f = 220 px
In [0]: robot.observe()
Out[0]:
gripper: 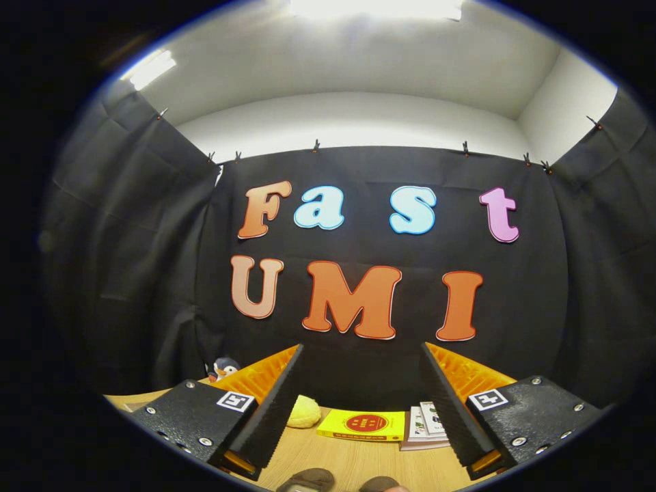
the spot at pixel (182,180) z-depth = 111 cm.
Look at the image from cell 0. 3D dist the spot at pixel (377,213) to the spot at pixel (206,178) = 117 cm.
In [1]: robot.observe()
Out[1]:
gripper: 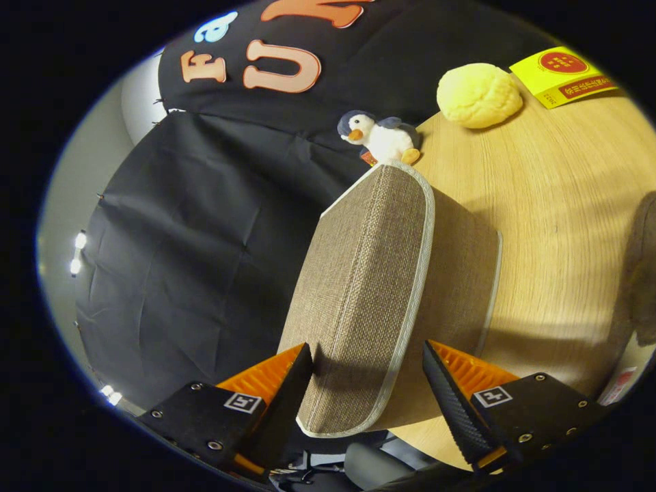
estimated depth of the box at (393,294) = 14 cm.
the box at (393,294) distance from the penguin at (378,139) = 48 cm.
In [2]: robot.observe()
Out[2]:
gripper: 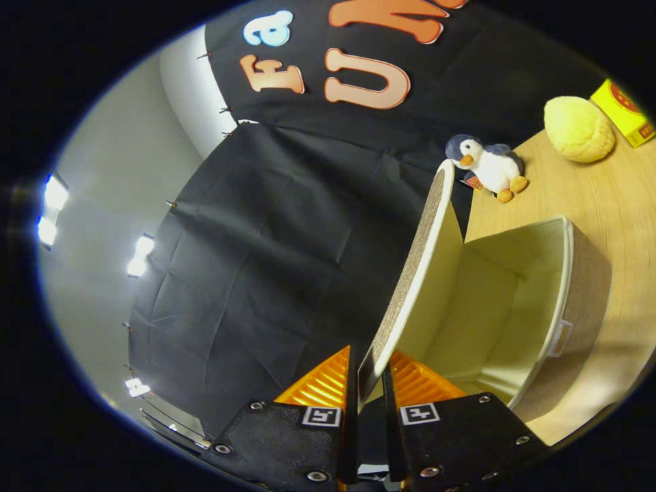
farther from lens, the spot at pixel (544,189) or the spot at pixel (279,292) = The spot at pixel (279,292).
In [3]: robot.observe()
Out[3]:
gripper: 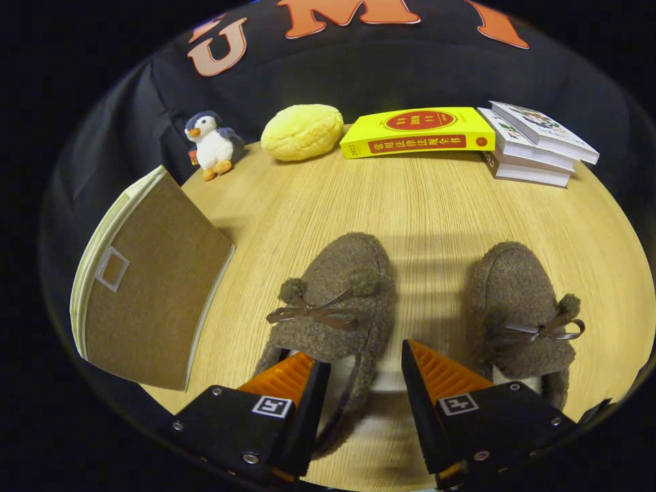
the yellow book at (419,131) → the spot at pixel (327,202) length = 20 cm.
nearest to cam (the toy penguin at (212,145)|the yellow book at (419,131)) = The yellow book.
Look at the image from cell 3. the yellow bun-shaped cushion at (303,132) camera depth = 36 cm.
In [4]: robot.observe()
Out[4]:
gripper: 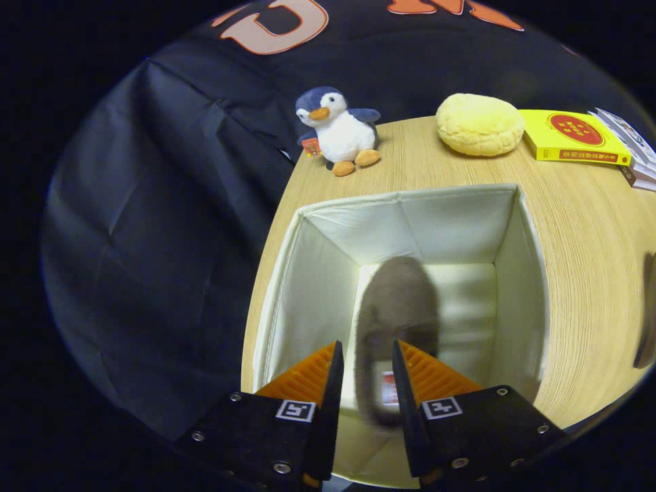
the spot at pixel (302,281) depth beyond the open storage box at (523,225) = 9 cm.
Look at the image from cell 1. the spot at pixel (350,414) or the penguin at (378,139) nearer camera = The spot at pixel (350,414).
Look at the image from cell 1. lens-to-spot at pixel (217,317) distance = 79 cm.
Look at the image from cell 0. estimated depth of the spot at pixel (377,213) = 94 cm.
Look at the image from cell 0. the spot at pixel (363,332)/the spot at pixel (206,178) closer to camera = The spot at pixel (363,332).
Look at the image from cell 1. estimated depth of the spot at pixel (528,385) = 5 cm.
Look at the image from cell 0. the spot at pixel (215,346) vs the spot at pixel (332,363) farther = The spot at pixel (215,346).
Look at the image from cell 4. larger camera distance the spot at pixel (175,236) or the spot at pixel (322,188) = The spot at pixel (175,236).
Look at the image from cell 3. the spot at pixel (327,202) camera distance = 32 cm.
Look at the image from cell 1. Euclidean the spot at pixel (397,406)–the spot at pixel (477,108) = 46 cm.
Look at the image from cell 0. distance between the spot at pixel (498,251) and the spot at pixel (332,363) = 87 cm.
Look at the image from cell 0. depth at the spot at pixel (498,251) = 73 cm.
